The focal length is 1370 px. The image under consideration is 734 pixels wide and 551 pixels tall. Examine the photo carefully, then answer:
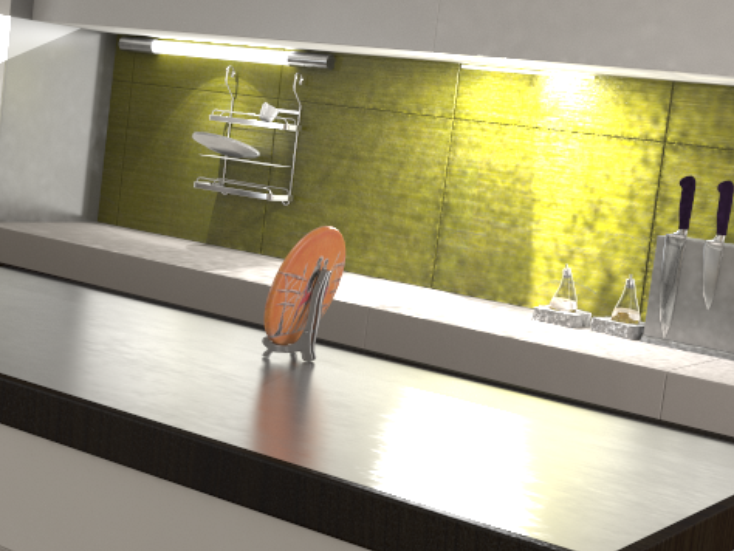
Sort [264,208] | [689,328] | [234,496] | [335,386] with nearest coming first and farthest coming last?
[234,496] < [335,386] < [689,328] < [264,208]

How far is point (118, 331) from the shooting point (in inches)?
77.5

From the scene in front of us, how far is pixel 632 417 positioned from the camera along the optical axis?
1.84 meters

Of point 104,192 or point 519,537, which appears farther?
point 104,192

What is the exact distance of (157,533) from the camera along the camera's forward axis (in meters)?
1.44

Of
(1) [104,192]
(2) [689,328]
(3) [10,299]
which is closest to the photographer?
(3) [10,299]

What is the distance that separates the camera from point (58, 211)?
3791 mm

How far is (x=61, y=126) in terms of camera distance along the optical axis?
3.75 m

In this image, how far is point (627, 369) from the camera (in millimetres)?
2597

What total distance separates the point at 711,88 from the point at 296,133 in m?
1.07

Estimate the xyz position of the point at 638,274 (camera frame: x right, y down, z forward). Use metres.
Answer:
(0.59, 0.00, 3.07)

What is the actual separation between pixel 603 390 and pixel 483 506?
1351 mm

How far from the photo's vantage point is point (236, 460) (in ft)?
4.52

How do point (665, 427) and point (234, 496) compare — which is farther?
point (665, 427)

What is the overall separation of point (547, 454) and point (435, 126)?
6.06 ft

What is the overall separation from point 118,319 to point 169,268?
3.67ft

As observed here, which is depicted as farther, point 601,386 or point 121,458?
point 601,386

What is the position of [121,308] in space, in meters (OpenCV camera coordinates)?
(-0.39, 0.05, 2.18)

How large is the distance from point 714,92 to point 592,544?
6.26 feet

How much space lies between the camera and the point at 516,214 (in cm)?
322

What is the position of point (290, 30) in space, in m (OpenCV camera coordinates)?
(-0.18, -0.56, 3.14)

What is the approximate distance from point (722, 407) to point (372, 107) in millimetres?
1278

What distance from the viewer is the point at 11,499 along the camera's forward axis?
1560 mm
